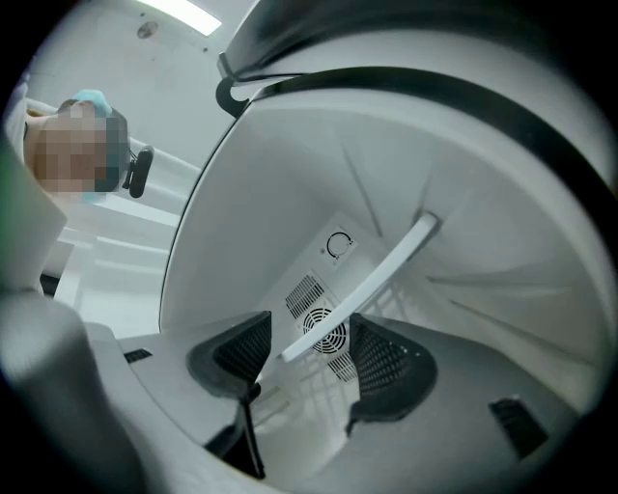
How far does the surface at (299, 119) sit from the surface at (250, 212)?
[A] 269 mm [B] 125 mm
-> B
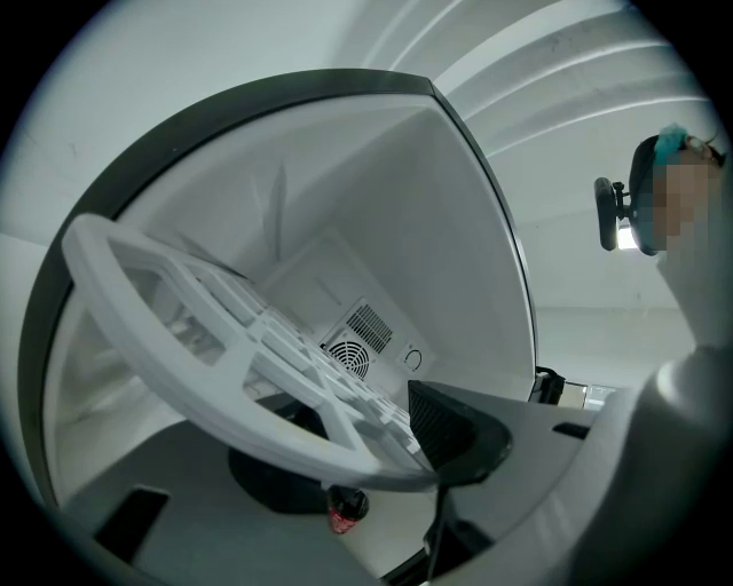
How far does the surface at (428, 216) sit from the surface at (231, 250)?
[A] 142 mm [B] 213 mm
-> A
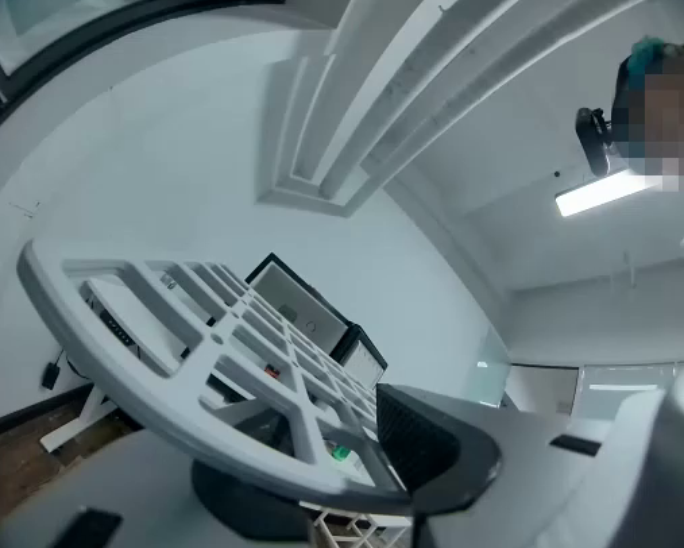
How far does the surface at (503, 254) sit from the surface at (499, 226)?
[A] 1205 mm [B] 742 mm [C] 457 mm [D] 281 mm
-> C
